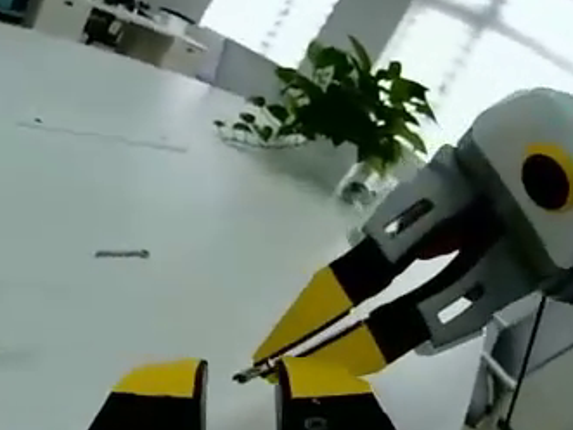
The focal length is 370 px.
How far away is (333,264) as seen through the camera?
0.492 ft

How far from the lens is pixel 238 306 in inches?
13.16

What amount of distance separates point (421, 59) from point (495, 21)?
2.331 feet

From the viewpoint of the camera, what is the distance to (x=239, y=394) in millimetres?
246

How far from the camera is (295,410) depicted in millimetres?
79

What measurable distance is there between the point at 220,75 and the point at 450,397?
1330 mm

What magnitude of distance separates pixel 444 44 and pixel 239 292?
108.60 inches

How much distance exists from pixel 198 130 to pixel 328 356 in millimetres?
654

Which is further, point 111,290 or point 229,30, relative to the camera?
point 229,30

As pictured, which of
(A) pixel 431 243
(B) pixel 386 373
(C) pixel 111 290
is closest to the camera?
(A) pixel 431 243

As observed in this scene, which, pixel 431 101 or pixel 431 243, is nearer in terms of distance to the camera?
pixel 431 243

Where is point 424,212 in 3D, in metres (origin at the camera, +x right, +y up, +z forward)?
(0.063, 0.001, 0.159)

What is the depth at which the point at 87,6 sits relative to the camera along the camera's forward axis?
6.908 feet

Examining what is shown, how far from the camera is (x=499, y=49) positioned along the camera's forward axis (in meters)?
2.171

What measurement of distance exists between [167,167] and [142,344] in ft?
1.025

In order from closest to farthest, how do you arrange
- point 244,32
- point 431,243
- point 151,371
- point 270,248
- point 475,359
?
point 151,371
point 431,243
point 270,248
point 475,359
point 244,32

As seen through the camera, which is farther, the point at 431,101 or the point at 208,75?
the point at 208,75

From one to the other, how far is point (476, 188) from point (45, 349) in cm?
25.3

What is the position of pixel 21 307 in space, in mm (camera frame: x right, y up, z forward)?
(-169, -63, 188)

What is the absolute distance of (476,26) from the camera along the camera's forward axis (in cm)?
225.0

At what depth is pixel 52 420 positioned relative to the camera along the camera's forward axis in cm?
14.6

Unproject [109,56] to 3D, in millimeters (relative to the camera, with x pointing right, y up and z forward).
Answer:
(-488, 451, 882)

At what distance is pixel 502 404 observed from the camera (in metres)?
0.952
